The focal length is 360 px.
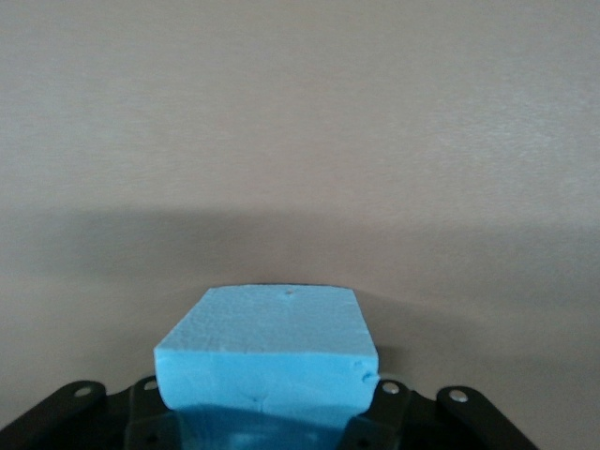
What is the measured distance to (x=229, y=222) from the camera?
0.141 metres

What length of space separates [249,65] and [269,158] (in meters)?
0.036

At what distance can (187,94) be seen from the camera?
13.9 cm

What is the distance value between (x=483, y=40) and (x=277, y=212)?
3.77 inches

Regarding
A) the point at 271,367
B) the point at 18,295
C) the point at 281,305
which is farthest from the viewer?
the point at 18,295

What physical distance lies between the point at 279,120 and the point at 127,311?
0.101m

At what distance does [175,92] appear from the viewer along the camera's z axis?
0.459 ft

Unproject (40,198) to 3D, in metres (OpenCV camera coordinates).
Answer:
(-0.111, -0.013, 0.152)

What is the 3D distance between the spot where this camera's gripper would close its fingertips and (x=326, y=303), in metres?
0.052

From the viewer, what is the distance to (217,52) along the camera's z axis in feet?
0.444

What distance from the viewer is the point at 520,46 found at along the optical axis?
4.98 inches

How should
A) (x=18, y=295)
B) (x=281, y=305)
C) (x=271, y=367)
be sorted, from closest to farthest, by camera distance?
(x=271, y=367) → (x=281, y=305) → (x=18, y=295)

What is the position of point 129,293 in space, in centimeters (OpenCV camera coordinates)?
(-7.2, 2.7, 15.1)

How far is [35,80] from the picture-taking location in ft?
0.483

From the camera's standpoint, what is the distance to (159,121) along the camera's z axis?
0.142 metres

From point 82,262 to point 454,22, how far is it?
173 mm

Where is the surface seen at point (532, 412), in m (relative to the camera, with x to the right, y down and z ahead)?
(0.090, 0.072, 0.141)

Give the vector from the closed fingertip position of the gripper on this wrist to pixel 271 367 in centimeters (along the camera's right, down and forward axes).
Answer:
(0.2, -2.5, -6.6)

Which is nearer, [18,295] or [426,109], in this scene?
[426,109]

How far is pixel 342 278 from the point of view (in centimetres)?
14.2

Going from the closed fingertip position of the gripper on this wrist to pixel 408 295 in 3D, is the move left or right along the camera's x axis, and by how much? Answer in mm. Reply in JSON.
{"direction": "right", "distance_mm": 51}

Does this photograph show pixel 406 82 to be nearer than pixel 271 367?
No

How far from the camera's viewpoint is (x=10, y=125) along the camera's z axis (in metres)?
0.151

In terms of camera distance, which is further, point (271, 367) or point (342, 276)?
point (342, 276)

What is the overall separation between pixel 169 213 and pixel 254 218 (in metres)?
0.035

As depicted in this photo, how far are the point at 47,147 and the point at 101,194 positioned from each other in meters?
0.031
